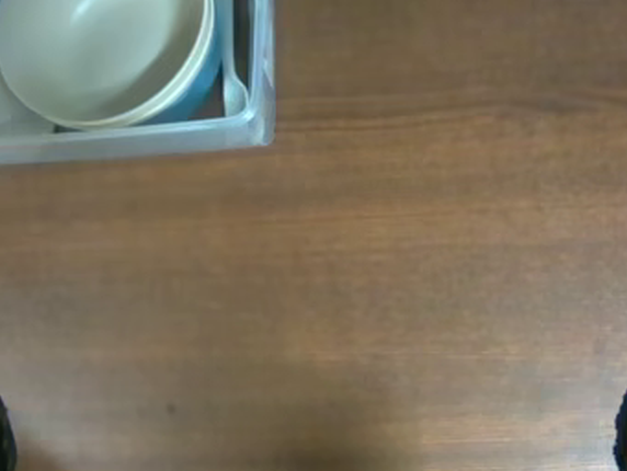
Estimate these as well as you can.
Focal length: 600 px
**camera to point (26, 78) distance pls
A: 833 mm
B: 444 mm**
B

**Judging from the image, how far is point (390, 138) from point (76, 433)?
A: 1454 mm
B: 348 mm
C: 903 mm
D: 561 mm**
B

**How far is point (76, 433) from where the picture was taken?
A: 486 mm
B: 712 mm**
A

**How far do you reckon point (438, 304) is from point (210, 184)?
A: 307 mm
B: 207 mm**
B

